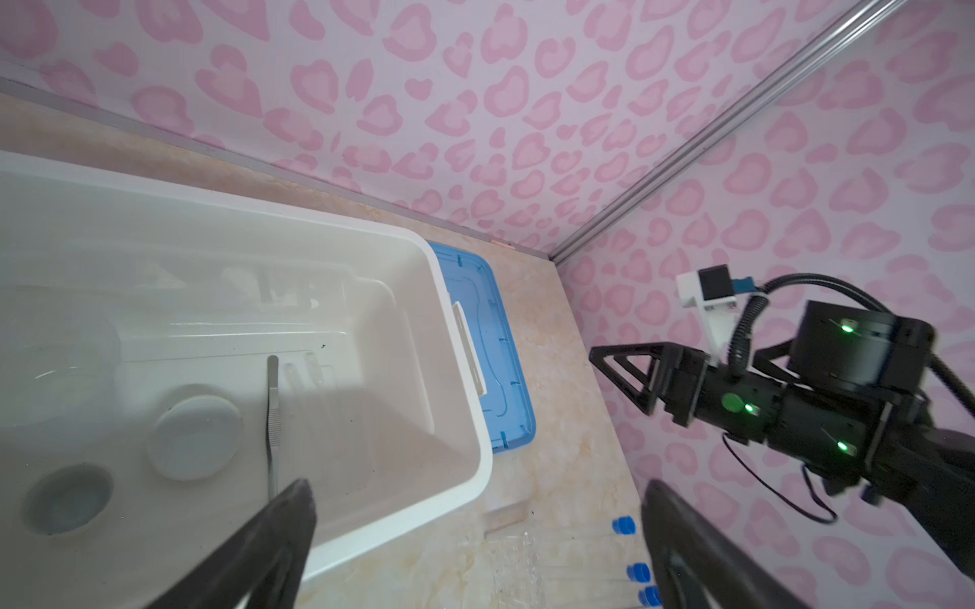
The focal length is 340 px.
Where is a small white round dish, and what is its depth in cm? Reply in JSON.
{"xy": [198, 432], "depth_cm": 29.4}
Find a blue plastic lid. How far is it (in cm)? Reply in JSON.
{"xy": [468, 277], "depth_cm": 63.7}
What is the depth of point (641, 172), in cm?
73.1
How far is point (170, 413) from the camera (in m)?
0.289
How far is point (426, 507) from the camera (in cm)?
23.3
